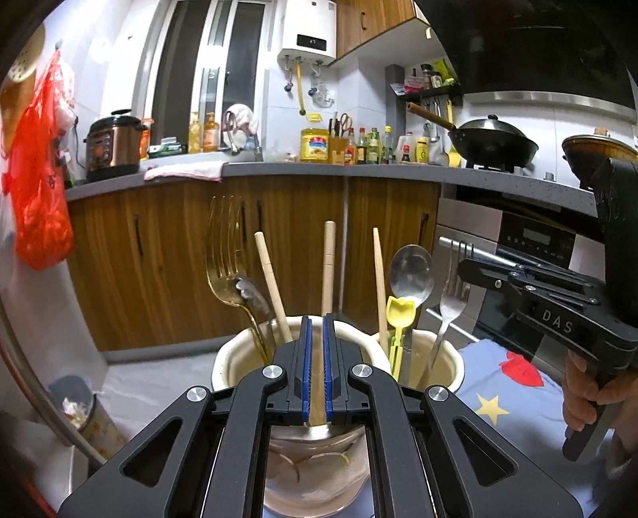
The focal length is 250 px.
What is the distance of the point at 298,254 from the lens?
3.322 feet

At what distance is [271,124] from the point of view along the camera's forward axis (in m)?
1.275

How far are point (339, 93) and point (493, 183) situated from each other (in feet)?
4.328

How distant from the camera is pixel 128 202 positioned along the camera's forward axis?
2.101ft

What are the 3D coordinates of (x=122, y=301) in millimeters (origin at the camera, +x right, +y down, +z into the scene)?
(-771, 149, 725)

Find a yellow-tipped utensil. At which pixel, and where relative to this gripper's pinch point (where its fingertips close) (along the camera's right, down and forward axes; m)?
(401, 315), offset (0.066, 0.007, 0.057)

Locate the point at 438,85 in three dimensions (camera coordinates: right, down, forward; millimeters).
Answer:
(585, -883, 873)

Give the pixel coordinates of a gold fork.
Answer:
(223, 255)

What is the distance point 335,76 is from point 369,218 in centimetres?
114.8

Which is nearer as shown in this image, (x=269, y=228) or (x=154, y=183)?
(x=154, y=183)

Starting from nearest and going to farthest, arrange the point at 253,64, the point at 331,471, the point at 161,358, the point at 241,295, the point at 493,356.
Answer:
the point at 331,471 → the point at 241,295 → the point at 493,356 → the point at 161,358 → the point at 253,64

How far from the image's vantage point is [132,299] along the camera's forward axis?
0.743m

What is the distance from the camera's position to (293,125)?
4.305 ft

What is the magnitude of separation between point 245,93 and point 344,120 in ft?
2.293

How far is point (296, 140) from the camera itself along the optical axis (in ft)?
4.398

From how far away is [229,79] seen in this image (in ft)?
3.917

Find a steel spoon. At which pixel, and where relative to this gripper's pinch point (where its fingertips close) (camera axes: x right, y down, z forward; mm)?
(412,275), offset (78, -25, 67)

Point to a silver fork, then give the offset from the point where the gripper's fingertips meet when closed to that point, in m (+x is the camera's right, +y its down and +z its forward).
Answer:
(453, 291), offset (0.104, -0.013, 0.041)

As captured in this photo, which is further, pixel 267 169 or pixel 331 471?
pixel 267 169

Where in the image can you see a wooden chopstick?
(328, 271)

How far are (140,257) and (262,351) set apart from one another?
856mm

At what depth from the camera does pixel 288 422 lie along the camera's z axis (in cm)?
6.6
